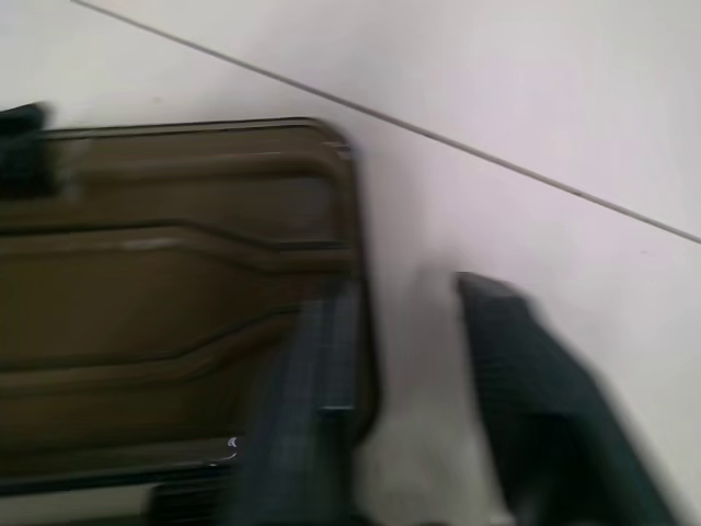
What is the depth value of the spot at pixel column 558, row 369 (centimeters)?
6.6 cm
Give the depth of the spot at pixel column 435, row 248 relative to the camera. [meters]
0.110 m
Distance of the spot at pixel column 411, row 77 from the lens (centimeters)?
12.8 cm
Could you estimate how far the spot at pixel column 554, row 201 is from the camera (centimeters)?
11.8 cm
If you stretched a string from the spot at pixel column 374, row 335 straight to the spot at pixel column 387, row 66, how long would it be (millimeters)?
81 mm
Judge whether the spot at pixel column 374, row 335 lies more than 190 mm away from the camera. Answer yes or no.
no
